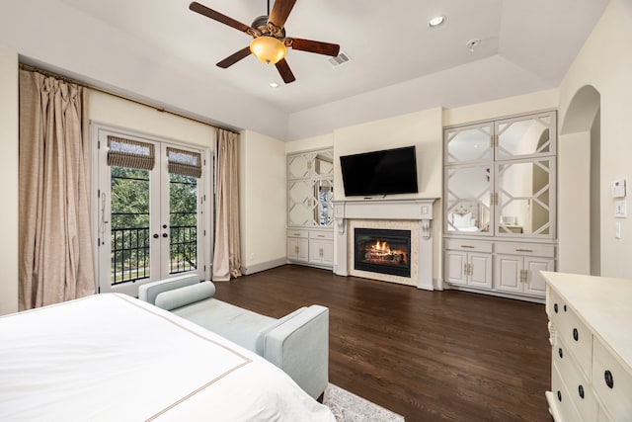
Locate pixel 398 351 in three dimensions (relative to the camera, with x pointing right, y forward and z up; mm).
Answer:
(747, 2270, -1271)

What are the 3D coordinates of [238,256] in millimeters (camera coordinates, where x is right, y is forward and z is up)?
(-1537, 4965, -900)

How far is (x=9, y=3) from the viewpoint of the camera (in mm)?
2248

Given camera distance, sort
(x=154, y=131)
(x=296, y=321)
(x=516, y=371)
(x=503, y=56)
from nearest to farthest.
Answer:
(x=296, y=321)
(x=516, y=371)
(x=503, y=56)
(x=154, y=131)

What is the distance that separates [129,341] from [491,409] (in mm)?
2145

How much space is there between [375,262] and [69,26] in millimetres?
5125

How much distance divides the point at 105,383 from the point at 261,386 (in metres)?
0.52

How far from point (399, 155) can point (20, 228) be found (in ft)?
16.5

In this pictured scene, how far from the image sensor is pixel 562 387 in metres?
1.35

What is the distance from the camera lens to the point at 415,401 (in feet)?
5.53

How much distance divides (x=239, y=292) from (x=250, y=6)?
3.65 meters

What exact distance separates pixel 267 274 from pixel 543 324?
13.7 feet

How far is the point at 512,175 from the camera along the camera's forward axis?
3.74 metres

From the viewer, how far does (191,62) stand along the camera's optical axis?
3.42 metres

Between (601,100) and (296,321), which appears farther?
(601,100)

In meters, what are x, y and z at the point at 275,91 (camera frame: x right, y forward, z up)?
(-0.70, 4.30, 2.05)

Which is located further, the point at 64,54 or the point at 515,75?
the point at 515,75

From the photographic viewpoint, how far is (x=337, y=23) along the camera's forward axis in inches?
108

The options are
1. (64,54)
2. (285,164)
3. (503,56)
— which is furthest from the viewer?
(285,164)

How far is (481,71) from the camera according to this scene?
11.3 feet

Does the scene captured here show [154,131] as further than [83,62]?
Yes

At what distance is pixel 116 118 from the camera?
11.3 feet

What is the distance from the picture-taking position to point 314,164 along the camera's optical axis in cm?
566
